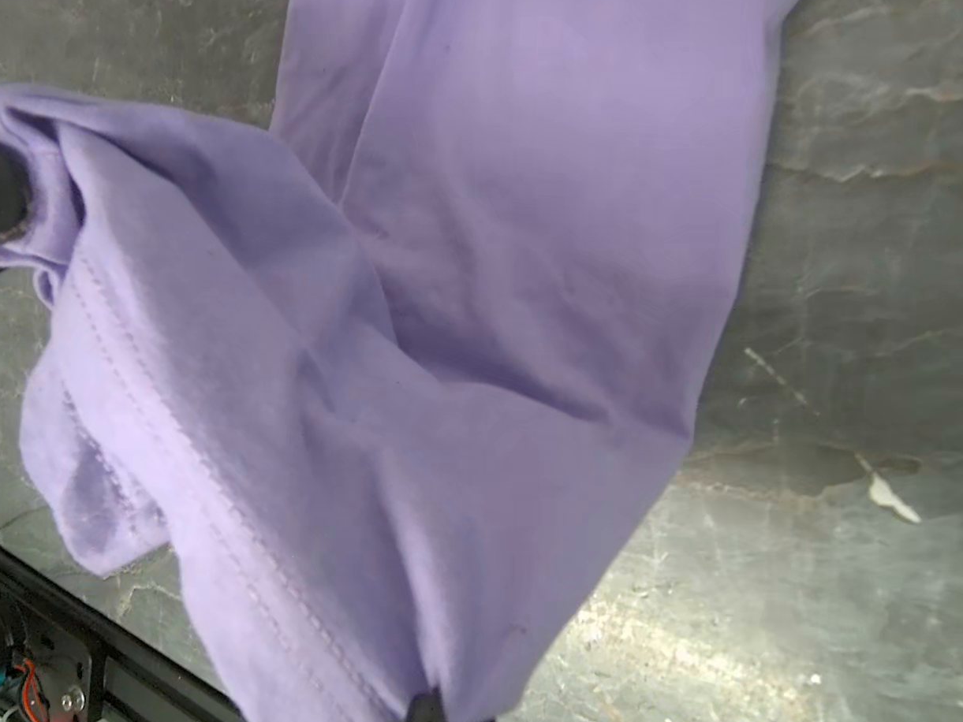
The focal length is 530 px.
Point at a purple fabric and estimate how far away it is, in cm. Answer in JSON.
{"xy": [459, 187], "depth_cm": 20.0}
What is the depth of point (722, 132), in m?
0.17
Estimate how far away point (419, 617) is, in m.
0.09
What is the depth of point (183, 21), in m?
0.27
